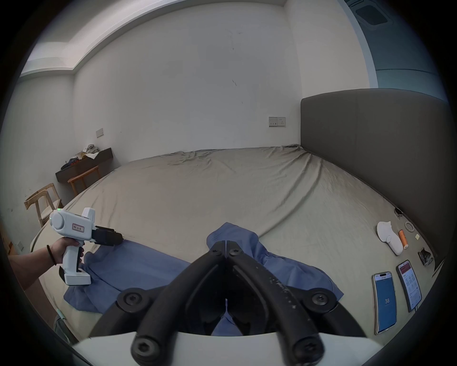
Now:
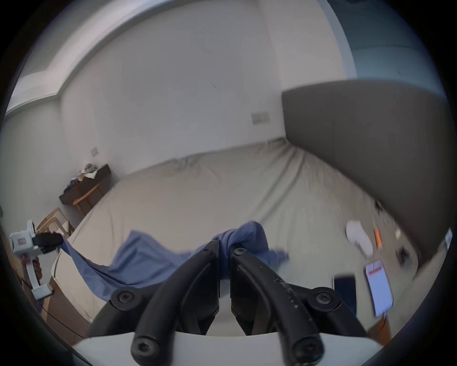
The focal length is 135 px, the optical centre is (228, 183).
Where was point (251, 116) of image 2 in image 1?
[268, 120]
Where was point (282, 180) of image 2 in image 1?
[304, 180]
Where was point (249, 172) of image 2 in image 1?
[266, 170]
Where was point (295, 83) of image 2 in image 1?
[316, 91]
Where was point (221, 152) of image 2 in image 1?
[233, 151]
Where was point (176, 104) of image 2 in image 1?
[193, 95]
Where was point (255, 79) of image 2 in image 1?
[276, 83]
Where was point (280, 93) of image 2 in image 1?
[299, 99]
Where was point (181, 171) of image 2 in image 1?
[189, 162]
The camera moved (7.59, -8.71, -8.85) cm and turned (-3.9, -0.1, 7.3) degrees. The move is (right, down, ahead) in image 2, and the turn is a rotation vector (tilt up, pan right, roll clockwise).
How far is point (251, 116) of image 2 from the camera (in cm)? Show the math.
Same point in image 1: (268, 120)
Lens distortion: too large to triangulate
Estimated depth ~ 124.9 cm
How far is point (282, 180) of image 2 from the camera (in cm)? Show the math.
Same point in image 1: (304, 180)
Lens distortion: too large to triangulate
Estimated depth ~ 67.4 cm
